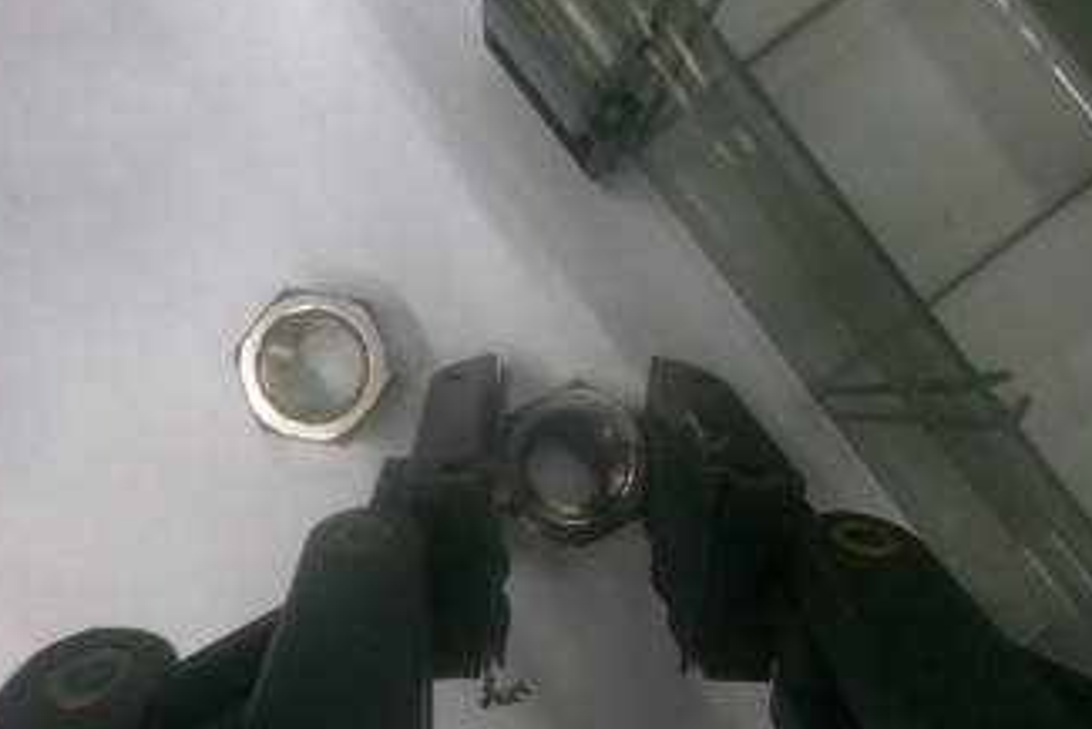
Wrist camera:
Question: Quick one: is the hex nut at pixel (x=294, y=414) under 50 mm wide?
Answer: Yes

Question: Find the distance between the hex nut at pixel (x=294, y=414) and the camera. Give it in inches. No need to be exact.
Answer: 4 in

